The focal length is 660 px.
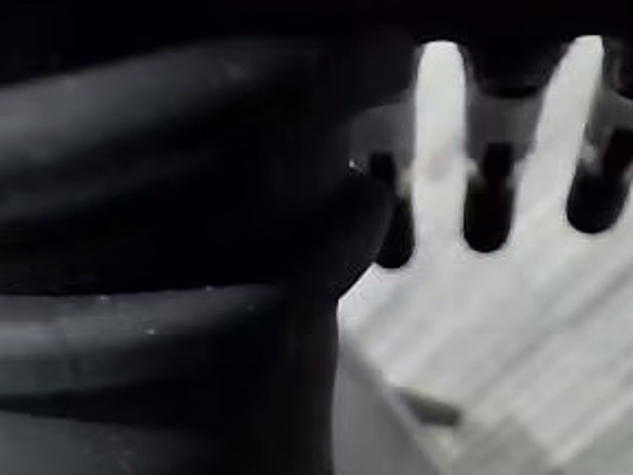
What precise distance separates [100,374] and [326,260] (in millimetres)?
20

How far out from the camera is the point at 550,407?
58.5 centimetres

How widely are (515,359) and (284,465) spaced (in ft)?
1.945

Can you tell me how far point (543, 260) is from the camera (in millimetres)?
618

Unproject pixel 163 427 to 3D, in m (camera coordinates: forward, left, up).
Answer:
(0.056, 0.012, -0.016)

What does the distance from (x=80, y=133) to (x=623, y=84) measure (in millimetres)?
89

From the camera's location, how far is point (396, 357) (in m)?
0.690

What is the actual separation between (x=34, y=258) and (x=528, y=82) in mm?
77

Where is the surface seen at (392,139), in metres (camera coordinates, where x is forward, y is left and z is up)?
(0.123, -0.014, 0.017)

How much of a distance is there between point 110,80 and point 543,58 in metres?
0.059

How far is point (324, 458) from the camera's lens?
6.9 cm

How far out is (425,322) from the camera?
678 millimetres

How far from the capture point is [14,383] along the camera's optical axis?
5.2 cm

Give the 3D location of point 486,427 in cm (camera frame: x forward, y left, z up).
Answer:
(61.7, -16.4, -18.4)

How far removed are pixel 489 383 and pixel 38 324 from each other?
0.618 meters

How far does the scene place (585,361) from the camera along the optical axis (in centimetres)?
57.6

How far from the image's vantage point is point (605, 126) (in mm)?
128

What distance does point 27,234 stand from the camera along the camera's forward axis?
4.9 cm
